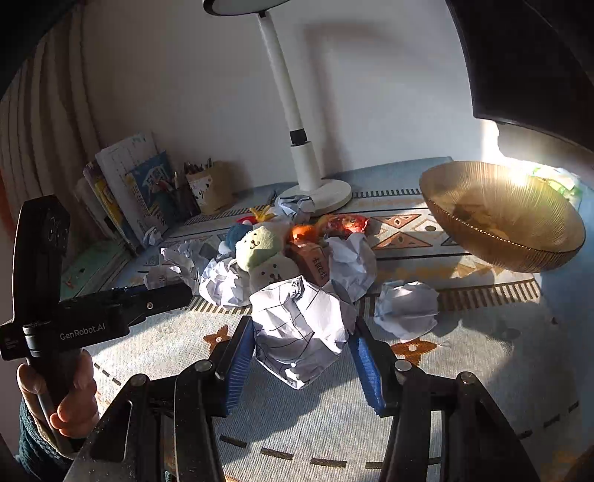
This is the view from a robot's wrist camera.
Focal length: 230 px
| the lined paper wad at pixel (300, 326) range from camera | 10.6 cm. |
| pixel (320, 252) or pixel (421, 363) farther away | Pixel (320, 252). |
| depth to pixel (485, 273) | 20.7 cm. |
| distant one of pixel (467, 298), pixel (200, 177) | Pixel (200, 177). |
| which nearer pixel (326, 225) or pixel (268, 310) | Pixel (268, 310). |
| 3D distance between the lined paper wad at pixel (300, 326) and pixel (485, 273) | 24.4 cm. |
| pixel (200, 177) to pixel (326, 225) dist | 34.7 cm. |
